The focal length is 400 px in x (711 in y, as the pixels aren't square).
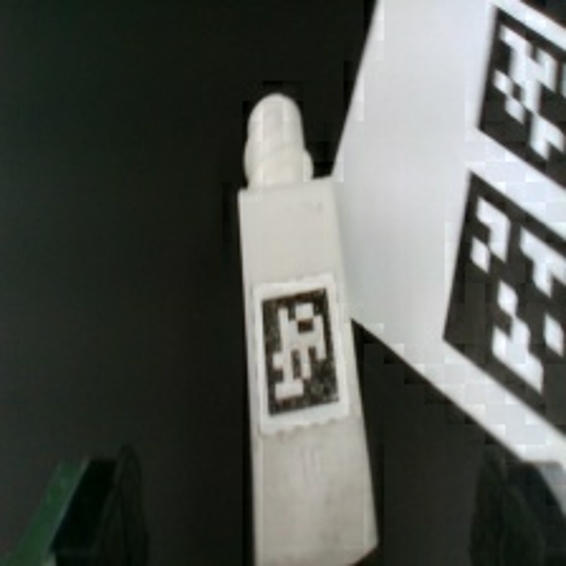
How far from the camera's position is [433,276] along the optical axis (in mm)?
154

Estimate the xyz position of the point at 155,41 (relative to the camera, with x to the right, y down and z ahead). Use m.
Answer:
(-0.058, -0.059, 0.177)

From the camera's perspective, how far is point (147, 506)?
126mm

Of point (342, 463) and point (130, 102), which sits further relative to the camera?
point (130, 102)

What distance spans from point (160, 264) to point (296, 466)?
7.5cm

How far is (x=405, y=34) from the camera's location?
188 mm

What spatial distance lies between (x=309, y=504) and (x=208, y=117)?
105mm

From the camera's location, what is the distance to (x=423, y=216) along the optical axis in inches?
6.36

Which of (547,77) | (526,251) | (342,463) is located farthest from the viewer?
(547,77)

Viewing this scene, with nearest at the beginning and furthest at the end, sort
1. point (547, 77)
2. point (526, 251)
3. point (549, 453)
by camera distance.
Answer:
point (549, 453)
point (526, 251)
point (547, 77)

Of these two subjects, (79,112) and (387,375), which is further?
(79,112)

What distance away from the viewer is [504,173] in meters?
0.170

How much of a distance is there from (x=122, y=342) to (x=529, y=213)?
16.2 centimetres

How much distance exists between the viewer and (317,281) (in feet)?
0.383

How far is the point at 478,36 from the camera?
7.49 inches

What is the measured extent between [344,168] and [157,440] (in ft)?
0.306

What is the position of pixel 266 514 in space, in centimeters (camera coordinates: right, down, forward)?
(-0.5, 3.2, 9.8)

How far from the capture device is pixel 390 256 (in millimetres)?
156

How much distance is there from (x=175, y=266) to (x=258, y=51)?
69 mm

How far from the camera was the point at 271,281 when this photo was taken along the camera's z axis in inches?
4.56

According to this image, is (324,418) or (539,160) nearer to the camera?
(324,418)

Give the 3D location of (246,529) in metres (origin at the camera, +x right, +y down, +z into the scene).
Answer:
(-0.013, 0.045, 0.126)

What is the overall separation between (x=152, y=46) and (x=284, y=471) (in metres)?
0.128
